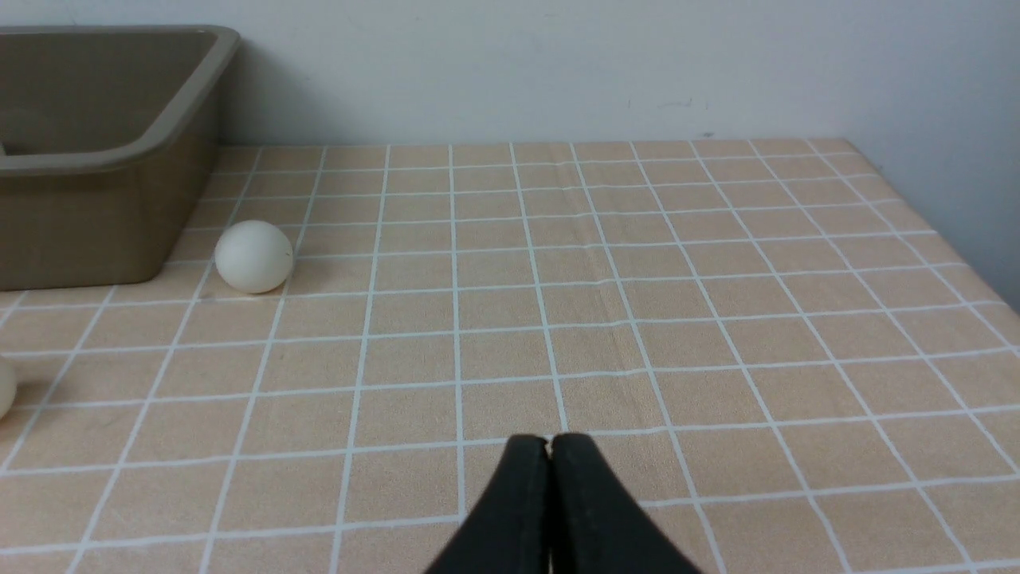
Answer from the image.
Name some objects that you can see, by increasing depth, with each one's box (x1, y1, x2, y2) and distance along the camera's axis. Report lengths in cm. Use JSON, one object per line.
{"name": "white ball", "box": [0, 357, 16, 419], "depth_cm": 32.7}
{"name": "white ball", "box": [214, 220, 293, 293], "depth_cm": 39.2}
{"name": "brown bin", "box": [0, 26, 239, 290], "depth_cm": 53.5}

